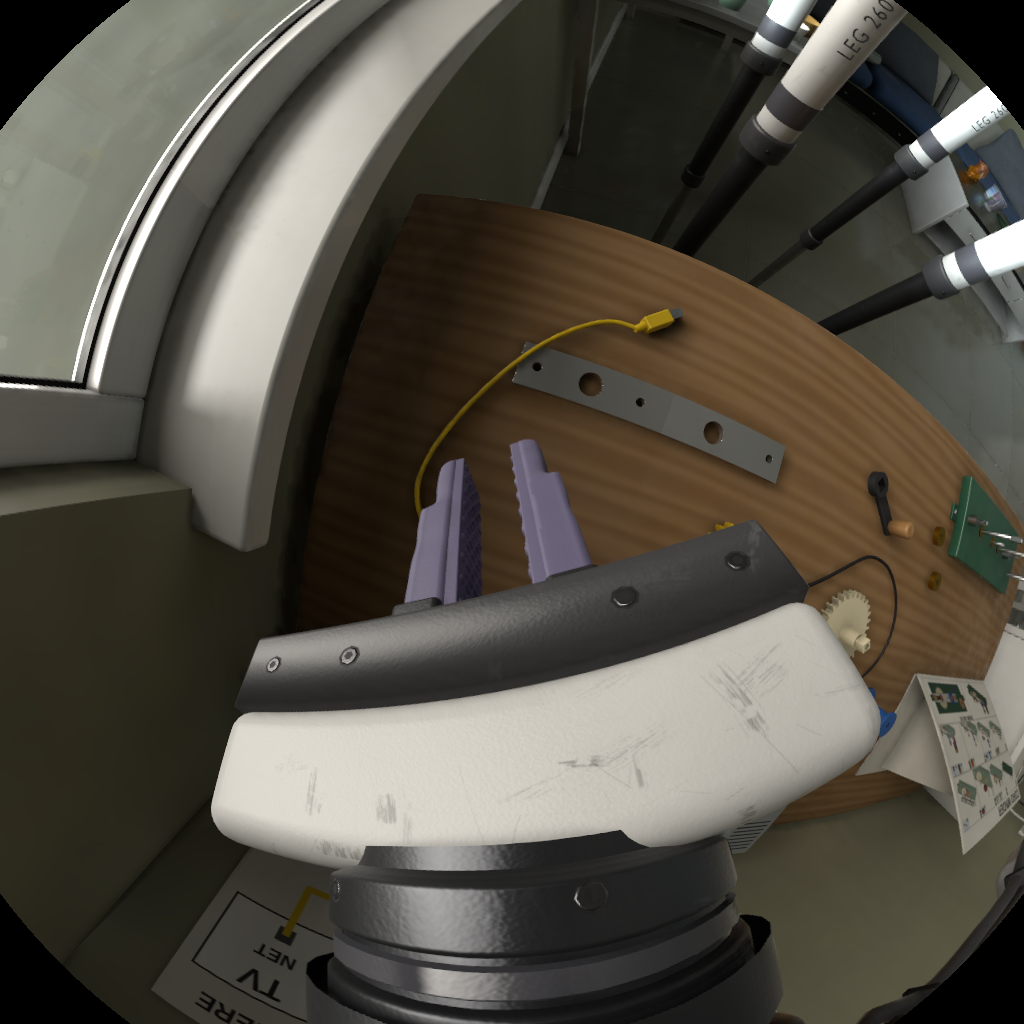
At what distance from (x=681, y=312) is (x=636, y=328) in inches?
1.84

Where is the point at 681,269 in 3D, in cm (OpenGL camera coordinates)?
(15.4, 22.0, -27.8)

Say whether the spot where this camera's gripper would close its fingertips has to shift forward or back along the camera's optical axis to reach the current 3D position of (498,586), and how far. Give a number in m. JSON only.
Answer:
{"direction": "forward", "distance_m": 0.170}

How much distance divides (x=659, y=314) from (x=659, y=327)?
0.037 feet

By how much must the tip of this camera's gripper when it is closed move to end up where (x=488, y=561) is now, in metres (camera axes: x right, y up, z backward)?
(-0.013, -0.057, -0.168)

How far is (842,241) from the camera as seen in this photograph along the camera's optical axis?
870 mm

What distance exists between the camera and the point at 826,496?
294 mm

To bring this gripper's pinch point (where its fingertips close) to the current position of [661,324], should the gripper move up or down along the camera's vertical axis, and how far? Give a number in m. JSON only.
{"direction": "up", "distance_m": 0.137}

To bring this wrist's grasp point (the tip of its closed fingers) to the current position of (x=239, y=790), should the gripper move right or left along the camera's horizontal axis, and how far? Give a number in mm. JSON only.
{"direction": "left", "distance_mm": 40}

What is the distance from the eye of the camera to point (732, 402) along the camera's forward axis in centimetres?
29.1

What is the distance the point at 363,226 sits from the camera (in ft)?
0.92

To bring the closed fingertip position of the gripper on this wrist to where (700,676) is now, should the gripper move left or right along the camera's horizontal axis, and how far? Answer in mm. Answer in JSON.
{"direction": "right", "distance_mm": 32}

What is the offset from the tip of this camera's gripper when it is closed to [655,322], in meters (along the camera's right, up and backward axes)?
(0.124, 0.138, -0.120)

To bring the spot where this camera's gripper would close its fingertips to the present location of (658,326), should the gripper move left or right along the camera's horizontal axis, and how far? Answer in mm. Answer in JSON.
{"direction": "right", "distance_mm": 126}

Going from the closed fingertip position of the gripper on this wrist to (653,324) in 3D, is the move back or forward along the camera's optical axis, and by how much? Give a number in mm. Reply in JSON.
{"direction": "forward", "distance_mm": 120}

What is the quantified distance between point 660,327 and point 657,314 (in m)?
0.01

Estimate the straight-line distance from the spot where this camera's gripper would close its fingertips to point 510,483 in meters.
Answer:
0.16

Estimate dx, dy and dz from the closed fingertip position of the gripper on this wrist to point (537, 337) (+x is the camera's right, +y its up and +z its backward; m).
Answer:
(0.028, 0.128, -0.143)

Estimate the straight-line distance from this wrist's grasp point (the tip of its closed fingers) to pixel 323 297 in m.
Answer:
0.18

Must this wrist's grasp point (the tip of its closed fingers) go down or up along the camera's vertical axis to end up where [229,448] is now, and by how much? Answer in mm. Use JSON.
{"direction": "up", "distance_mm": 24}
